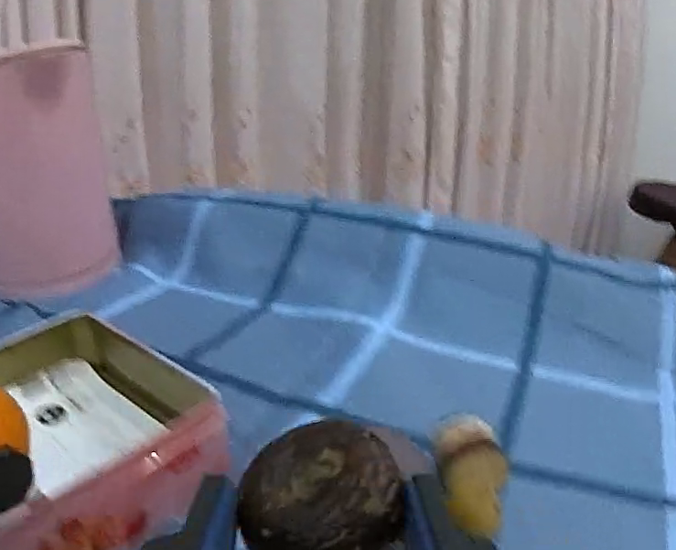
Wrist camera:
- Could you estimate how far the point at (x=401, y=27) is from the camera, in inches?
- Around 54 inches.
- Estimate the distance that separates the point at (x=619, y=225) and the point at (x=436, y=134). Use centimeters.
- Around 136 centimeters.
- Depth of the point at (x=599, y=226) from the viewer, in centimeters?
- Around 235 centimeters.
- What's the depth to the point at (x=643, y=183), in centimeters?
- Around 194 centimeters.
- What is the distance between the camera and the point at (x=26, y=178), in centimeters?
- Around 42 centimeters.
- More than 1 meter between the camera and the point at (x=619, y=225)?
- Yes.
